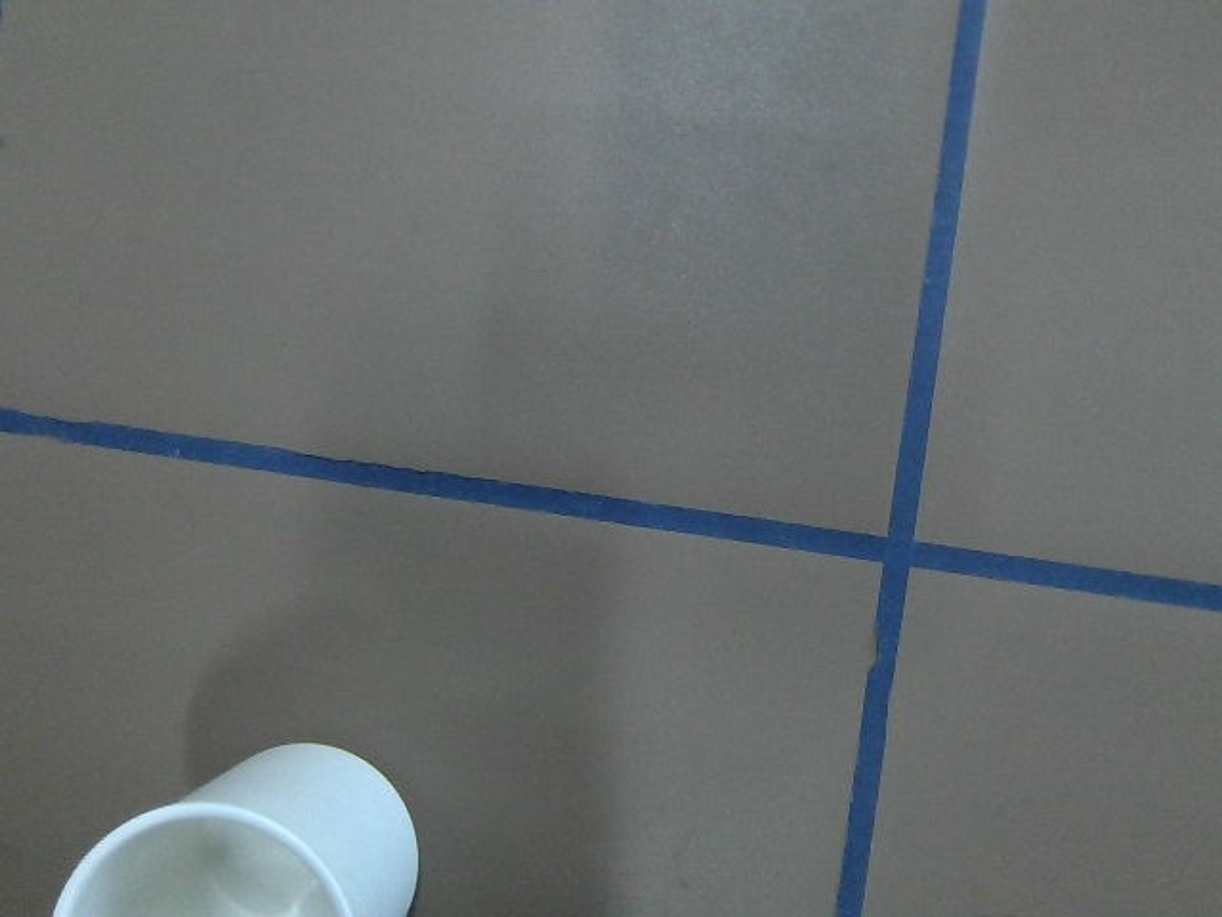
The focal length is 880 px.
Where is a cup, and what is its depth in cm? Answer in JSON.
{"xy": [298, 831], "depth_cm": 26.7}
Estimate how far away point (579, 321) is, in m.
0.348
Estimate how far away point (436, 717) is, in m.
0.344
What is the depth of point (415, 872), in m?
0.329
